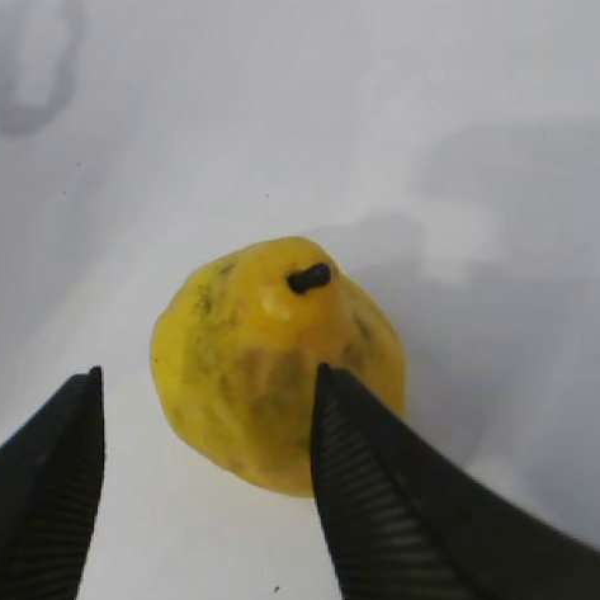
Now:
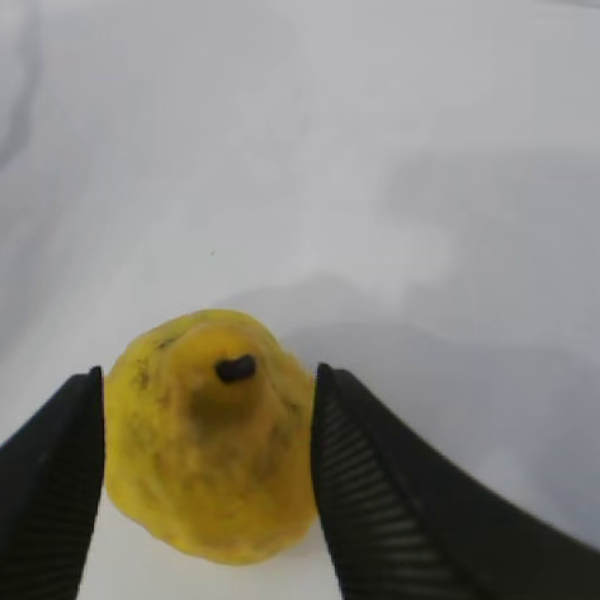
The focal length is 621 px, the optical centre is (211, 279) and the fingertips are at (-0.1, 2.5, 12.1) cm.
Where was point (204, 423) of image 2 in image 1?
[275, 338]
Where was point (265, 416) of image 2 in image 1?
[339, 330]
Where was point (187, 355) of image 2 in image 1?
[255, 268]
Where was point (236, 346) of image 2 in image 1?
[308, 256]
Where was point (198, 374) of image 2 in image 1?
[268, 286]
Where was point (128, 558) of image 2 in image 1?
[193, 493]
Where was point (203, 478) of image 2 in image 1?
[273, 401]
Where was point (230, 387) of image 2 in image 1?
[302, 297]
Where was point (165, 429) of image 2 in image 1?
[232, 349]
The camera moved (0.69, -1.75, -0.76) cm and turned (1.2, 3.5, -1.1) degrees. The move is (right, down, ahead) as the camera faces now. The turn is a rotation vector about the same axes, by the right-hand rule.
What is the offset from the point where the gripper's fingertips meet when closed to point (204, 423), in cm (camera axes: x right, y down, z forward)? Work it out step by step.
In image 1: (275, 338)
Lens distortion: small
Corrected for the turn = (275, 338) rotated by (-1.2, -3.5, 1.1) degrees = (236, 352)
Shift in y = 352 - 423 = -71 px
Pixels from centre = 352 - 279 = 73 px
Depth = (focal length * move down - pixels from centre * move ahead) / shift = (621 * (-1.75) - 73 * (-0.76)) / (-71) = (-1086.75 - (-55.48)) / (-71) = -1031.27 / (-71) = 14.5 cm
Right of the camera = (x - centre x) * depth / focal length = (204 - 211) * 14.5 / 621 = -0.2 cm
Down from the camera = (y - centre y) * depth / focal length = (423 - 279) * 14.5 / 621 = 3.4 cm
From the fingertips = (right, down, depth) - fingertips = (-0.2, 3.4, 14.5) - (-0.1, 2.5, 12.1) = (-0.1, 0.9, 2.4) cm
Between the fingers? no
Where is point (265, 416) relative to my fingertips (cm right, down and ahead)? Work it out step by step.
In image 1: (339, 330)
Lens distortion: small
Corrected for the turn = (339, 330) rotated by (-1.2, -3.5, 1.1) degrees = (299, 345)
Shift in y = 345 - 416 = -71 px
Pixels from centre = 345 - 279 = 66 px
Depth = (focal length * move down - pixels from centre * move ahead) / shift = (621 * (-1.75) - 66 * (-0.76)) / (-71) = (-1086.75 - (-50.16)) / (-71) = -1036.59 / (-71) = 14.6 cm
Right of the camera = (x - centre x) * depth / focal length = (265 - 211) * 14.6 / 621 = 1.3 cm
Down from the camera = (y - centre y) * depth / focal length = (416 - 279) * 14.6 / 621 = 3.2 cm
From the fingertips = (right, down, depth) - fingertips = (1.3, 3.2, 14.6) - (-0.1, 2.5, 12.1) = (1.4, 0.7, 2.5) cm
Between the fingers? no
